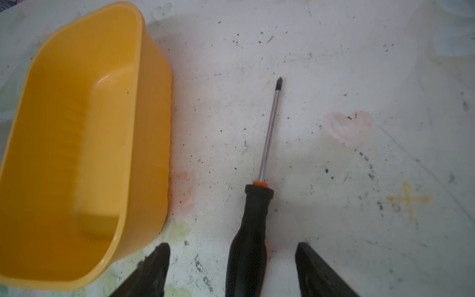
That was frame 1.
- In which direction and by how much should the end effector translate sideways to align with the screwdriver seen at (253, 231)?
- 17 mm to the right
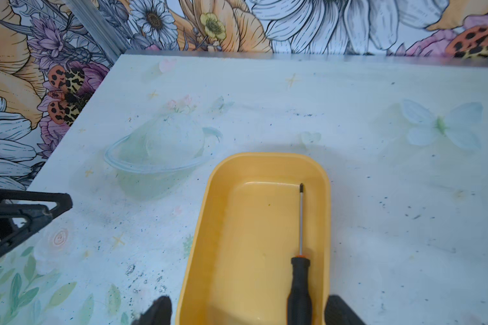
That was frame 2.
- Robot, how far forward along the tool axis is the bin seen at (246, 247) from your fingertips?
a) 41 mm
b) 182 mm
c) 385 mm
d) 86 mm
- b
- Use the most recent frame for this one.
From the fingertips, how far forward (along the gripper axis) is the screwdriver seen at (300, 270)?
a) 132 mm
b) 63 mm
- a
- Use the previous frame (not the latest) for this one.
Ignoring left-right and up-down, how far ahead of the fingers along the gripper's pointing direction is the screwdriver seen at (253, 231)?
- 28 mm
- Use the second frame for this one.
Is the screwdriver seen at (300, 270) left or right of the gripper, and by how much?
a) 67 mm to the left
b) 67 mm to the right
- b
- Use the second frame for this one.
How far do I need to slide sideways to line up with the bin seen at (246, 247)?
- 1 mm to the left
